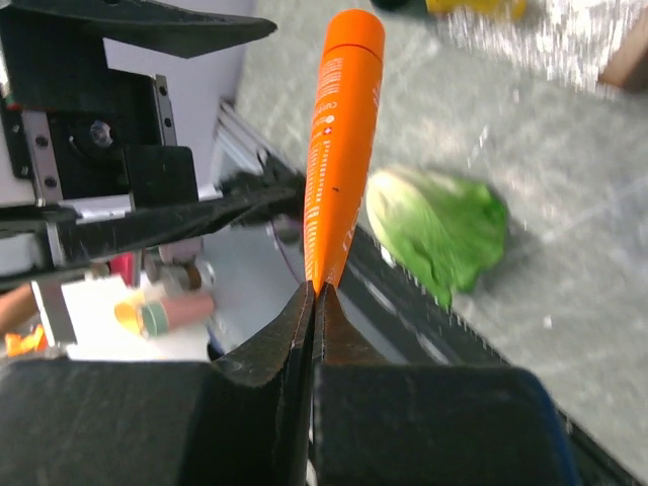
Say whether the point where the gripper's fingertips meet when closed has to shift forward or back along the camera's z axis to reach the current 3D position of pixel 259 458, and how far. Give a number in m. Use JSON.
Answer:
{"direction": "back", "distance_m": 0.093}

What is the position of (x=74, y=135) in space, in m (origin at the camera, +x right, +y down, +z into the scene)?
(-0.135, -0.056, 0.207)

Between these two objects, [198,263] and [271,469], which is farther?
[198,263]

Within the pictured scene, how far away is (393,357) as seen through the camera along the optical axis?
0.60 m

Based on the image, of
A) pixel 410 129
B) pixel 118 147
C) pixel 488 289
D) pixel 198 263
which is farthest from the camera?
pixel 198 263

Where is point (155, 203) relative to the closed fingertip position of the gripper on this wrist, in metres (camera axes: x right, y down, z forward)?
(-0.100, -0.041, 0.088)

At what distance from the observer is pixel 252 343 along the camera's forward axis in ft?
0.29

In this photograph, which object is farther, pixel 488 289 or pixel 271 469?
pixel 488 289

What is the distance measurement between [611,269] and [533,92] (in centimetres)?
19.1

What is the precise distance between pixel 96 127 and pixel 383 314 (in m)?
0.47

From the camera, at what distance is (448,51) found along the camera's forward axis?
0.46 m

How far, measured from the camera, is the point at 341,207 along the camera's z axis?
5.94 inches

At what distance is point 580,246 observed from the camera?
39.5 centimetres

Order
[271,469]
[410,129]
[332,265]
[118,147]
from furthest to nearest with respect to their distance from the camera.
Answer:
[410,129] > [118,147] > [332,265] > [271,469]

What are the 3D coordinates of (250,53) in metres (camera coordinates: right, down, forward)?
(-0.151, -0.352, 0.742)

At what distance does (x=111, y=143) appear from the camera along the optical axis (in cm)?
22.5

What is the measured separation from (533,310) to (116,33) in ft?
1.48

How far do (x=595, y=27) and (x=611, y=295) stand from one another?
248 mm

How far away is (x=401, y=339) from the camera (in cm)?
58.5

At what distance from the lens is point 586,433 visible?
42.2 centimetres

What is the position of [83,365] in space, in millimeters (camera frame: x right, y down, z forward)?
(-21, 11, 34)

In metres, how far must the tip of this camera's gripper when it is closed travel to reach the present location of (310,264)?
0.01

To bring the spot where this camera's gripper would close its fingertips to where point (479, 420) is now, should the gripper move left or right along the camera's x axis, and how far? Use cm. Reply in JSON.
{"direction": "right", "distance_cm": 1.7}

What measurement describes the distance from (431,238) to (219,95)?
24.01 inches

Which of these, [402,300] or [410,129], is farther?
[402,300]

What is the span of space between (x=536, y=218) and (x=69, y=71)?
41.9cm

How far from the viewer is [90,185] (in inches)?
8.59
